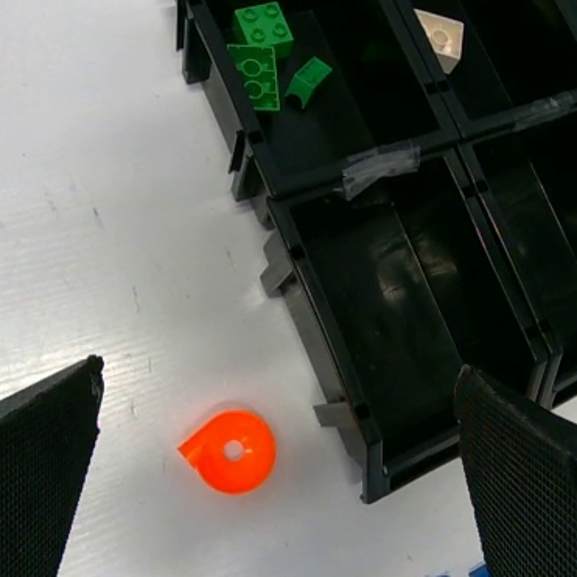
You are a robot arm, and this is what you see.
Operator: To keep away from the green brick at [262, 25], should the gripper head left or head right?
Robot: right
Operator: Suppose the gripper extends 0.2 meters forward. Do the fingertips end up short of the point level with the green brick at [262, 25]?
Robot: yes
